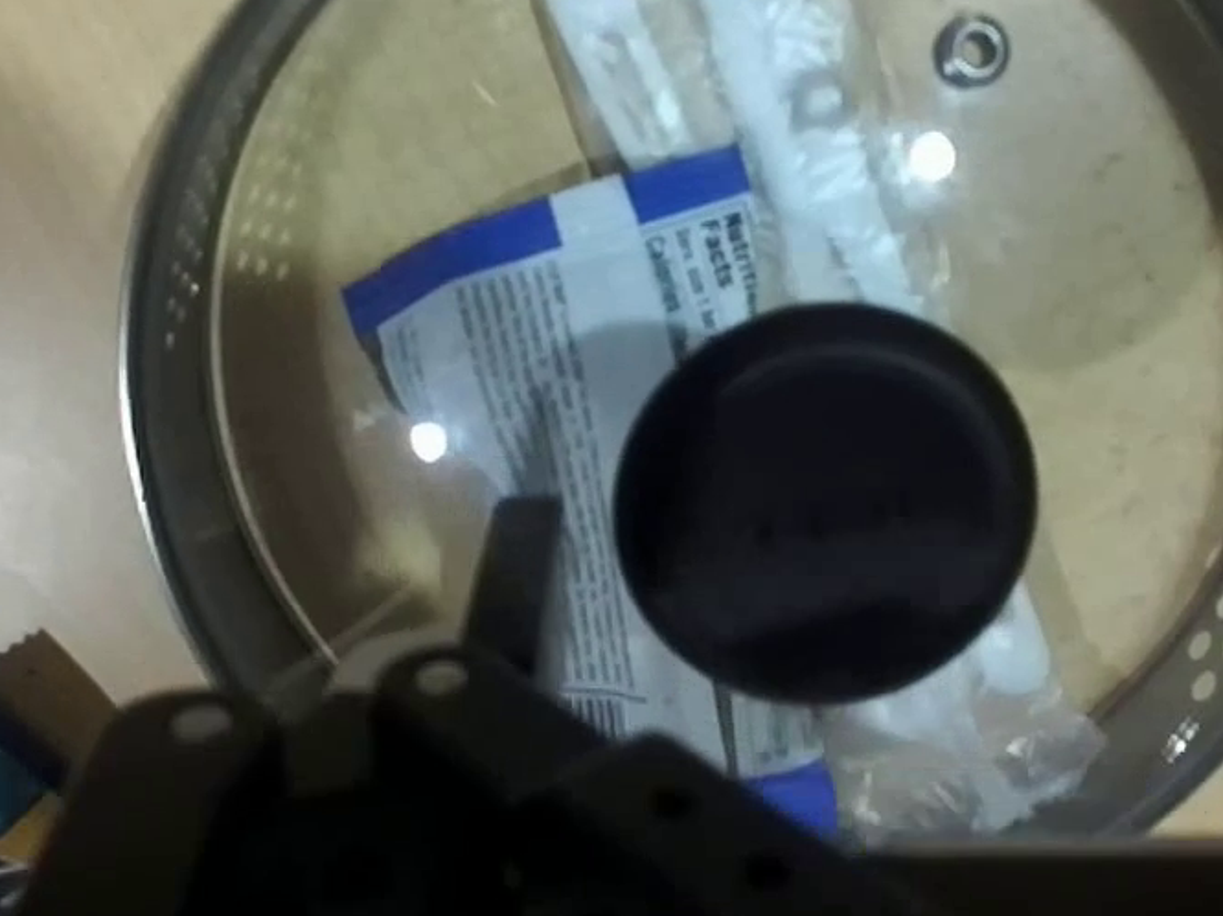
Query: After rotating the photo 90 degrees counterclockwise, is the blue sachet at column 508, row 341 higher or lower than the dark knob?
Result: Lower.
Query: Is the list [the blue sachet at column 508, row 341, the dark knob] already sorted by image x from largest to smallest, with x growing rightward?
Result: No.
